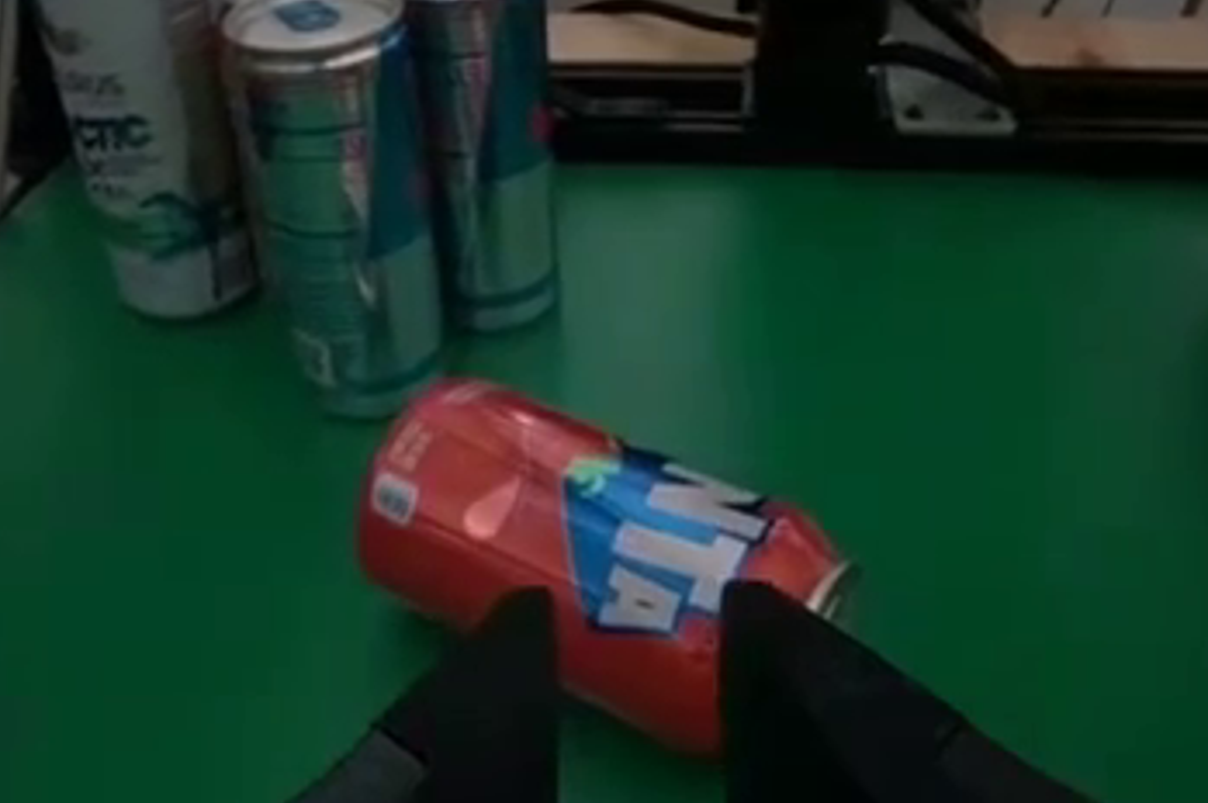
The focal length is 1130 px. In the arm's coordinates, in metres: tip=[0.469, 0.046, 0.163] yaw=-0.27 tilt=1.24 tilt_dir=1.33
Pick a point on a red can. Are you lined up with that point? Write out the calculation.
Red can: pixel (510, 503)
Spot straight below the gripper: below the picture
Gap right in the picture ≈ -0.017 m
Gap up in the picture ≈ 0.127 m
Picture right, in the arm's axes = (cos(yaw), sin(yaw)) = (cos(-0.27), sin(-0.27)) = (0.964, -0.267)
Picture up, in the arm's axes = (-sin(yaw), cos(yaw)) = (0.267, 0.964)
Move = gap right × picture right + gap up × picture up = -0.017 × (0.964, -0.267) + 0.127 × (0.267, 0.964) = (0.018, 0.127) m
New position = tip + move = (0.469, 0.046) + (0.018, 0.127) = (0.487, 0.173) m
Distance to move = √(0.018² + 0.127²) = 0.128 m
Lined up (within 0.02 m)? 0.128 ≥ 0.02, so no
